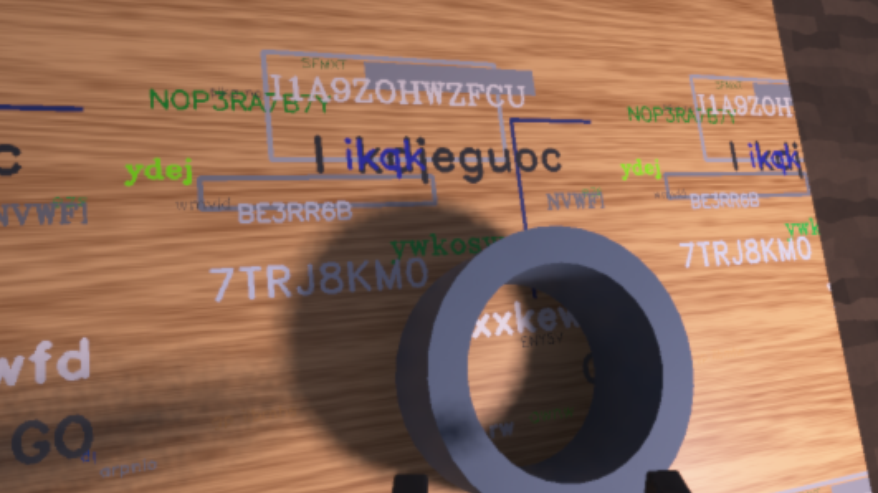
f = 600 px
Next target the surface at x=744, y=282: what gripper-frame move gets the fingertips there?
A. left by 4.9 inches, up by 0.4 inches, forward by 5.8 inches B. right by 4.9 inches, up by 0.4 inches, forward by 5.8 inches
B

Which way should the end effector shift to line up with the roll of tape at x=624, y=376, left or right?
A. right B. left
A

Is the surface at x=520, y=300 less than 2 inches away from the gripper tips or not?
A. Yes B. No
B

